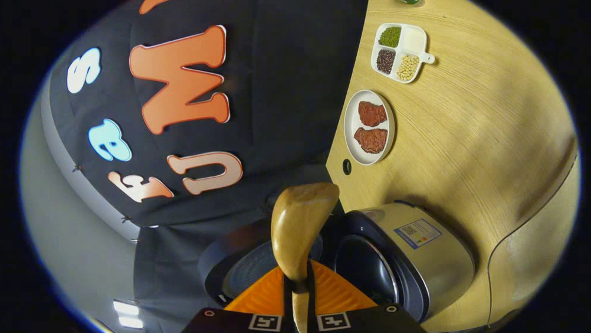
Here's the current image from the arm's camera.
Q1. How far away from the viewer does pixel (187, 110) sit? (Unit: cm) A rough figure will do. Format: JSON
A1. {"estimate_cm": 50}

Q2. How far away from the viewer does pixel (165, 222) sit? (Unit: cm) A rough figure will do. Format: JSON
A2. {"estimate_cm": 81}

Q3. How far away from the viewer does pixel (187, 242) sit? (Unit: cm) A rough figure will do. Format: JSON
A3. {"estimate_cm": 89}

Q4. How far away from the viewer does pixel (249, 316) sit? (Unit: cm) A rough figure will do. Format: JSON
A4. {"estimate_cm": 6}

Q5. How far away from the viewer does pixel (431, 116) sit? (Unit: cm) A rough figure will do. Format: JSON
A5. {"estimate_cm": 27}

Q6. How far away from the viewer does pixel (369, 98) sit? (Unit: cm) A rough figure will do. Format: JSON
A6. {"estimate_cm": 44}

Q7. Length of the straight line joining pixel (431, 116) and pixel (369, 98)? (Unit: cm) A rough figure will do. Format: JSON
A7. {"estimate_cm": 21}

